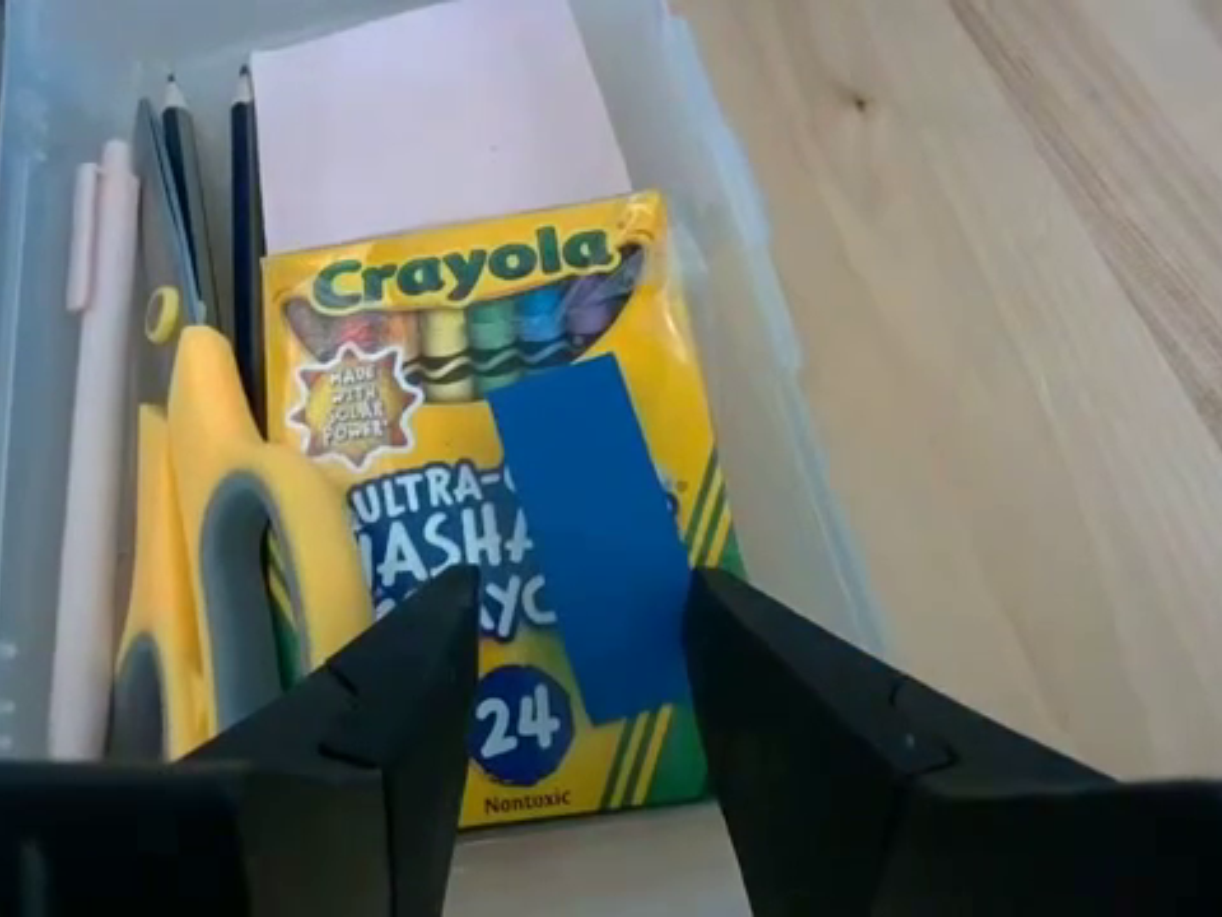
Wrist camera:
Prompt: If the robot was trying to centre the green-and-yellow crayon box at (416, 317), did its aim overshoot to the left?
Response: no

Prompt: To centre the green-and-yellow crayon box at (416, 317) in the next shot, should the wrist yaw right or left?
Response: left

